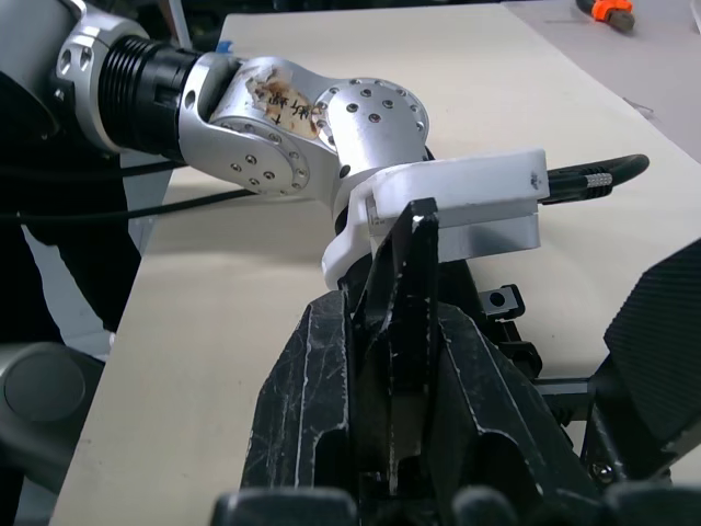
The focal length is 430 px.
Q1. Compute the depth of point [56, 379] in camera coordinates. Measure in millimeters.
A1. ~326mm

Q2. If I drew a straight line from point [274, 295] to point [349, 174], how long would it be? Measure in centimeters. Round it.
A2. ~8cm

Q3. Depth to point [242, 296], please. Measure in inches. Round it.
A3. ~9in

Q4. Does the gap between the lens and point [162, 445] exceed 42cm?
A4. No

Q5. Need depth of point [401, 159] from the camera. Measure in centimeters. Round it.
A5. ~18cm

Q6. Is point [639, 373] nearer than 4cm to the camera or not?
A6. No

